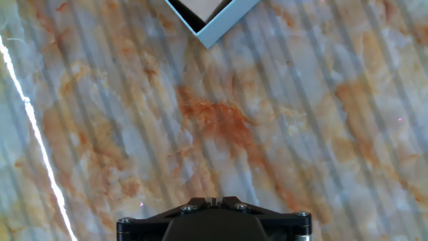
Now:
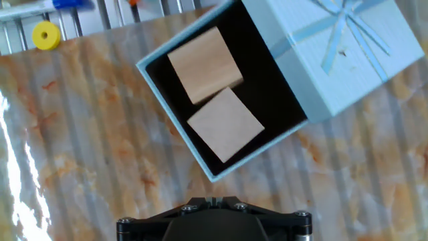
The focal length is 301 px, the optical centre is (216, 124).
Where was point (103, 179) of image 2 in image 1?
[113, 76]
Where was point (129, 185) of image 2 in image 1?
[135, 78]
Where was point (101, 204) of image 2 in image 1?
[114, 98]
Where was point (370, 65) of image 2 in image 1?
out of view
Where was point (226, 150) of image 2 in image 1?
[205, 10]
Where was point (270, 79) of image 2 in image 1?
out of view
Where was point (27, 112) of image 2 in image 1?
[46, 32]
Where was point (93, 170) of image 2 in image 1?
[103, 70]
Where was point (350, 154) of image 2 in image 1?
[318, 13]
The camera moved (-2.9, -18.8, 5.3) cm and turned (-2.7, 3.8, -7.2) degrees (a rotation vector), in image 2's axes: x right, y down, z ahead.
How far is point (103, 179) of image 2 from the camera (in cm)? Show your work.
Match in image 1: (113, 76)
Lens distortion: small
Corrected for the turn = (113, 76) rotated by (2.7, -3.8, 7.2) degrees = (97, 46)
Disparity in y = 46 - 179 = -133 px
Pixels from centre = 46 - 124 = -78 px
Depth = (focal length * move down - pixels from centre * move ahead) / disparity = (301 * (-18.8) - (-78) * 5.3) / (-133) = (-5658.8 - (-413.4)) / (-133) = -5245.4 / (-133) = 39.4 cm
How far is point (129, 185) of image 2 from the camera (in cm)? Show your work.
Match in image 1: (135, 78)
Lens distortion: small
Corrected for the turn = (135, 78) rotated by (2.7, -3.8, 7.2) degrees = (120, 51)
Disparity in y = 51 - 185 = -134 px
Pixels from centre = 51 - 124 = -73 px
Depth = (focal length * move down - pixels from centre * move ahead) / disparity = (301 * (-18.8) - (-73) * 5.3) / (-134) = (-5658.8 - (-386.9)) / (-134) = -5271.9 / (-134) = 39.3 cm
